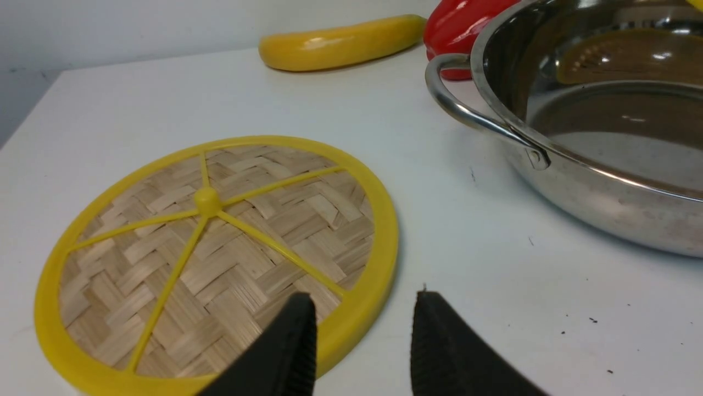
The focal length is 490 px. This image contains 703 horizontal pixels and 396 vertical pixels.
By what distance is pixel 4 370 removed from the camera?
26.6 cm

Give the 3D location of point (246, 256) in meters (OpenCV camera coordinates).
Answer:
(-0.059, 0.028, 0.272)

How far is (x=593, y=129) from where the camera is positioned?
37.1 cm

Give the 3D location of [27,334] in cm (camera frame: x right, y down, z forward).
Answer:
(-18.5, 7.4, 28.2)

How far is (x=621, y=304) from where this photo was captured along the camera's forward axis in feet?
0.864

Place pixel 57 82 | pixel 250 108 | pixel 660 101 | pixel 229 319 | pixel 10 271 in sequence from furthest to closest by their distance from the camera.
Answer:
pixel 57 82, pixel 250 108, pixel 660 101, pixel 10 271, pixel 229 319

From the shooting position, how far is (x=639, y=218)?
0.248 metres

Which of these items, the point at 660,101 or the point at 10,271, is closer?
the point at 10,271

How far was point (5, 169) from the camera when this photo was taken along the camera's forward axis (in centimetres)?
40.4

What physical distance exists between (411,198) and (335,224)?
0.225 feet

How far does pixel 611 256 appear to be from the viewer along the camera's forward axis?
0.288 metres

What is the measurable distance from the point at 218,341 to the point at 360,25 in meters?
0.333

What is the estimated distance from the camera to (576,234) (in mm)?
301

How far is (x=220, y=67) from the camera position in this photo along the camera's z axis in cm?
50.5

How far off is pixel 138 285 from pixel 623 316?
0.839ft

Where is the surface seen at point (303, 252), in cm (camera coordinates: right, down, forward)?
(-2.8, 2.7, 27.5)

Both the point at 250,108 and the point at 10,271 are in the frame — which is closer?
the point at 10,271

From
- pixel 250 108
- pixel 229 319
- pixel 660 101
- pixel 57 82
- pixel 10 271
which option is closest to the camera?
pixel 229 319

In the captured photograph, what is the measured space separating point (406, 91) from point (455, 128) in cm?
7.0

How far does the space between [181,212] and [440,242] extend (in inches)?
6.24

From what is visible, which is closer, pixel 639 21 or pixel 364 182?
pixel 364 182

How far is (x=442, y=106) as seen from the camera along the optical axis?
0.920 feet

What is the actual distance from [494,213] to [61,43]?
471mm
